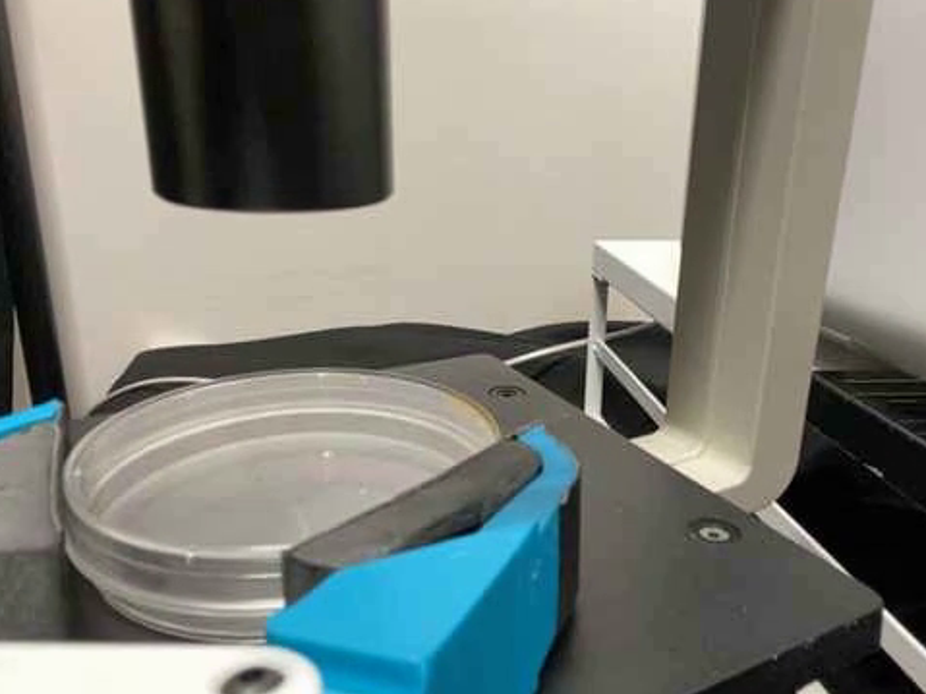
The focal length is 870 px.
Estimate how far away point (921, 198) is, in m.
0.336
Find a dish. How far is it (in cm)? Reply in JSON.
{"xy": [234, 491], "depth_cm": 18.2}
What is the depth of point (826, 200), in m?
0.232
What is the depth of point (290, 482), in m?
0.188
